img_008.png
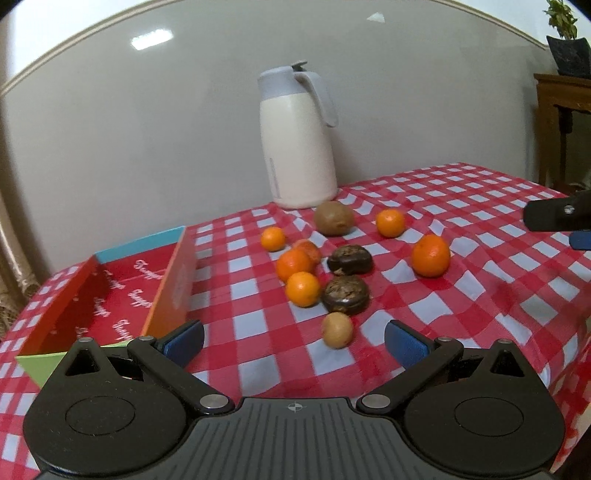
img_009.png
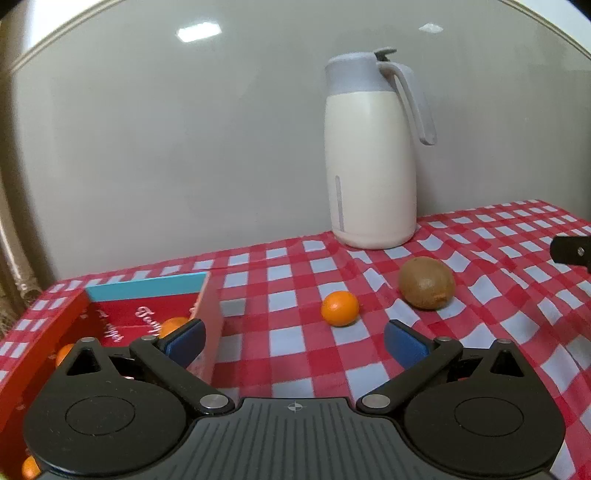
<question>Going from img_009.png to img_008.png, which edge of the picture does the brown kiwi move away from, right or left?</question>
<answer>right</answer>
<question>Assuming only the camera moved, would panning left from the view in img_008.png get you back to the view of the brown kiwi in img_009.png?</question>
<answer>yes</answer>
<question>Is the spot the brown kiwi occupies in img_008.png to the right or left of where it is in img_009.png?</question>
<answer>left</answer>
